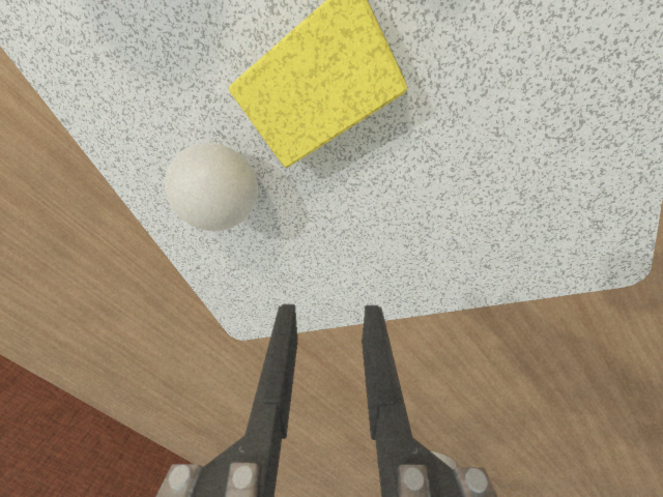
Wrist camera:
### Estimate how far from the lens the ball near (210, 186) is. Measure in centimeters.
Around 20.9 centimeters

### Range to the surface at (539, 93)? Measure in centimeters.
Around 19.9 centimeters

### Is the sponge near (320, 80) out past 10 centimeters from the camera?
Yes

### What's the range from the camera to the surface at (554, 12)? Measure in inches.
Around 6.9 inches

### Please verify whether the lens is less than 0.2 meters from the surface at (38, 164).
No

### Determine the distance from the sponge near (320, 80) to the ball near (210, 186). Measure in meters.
Around 0.098 meters

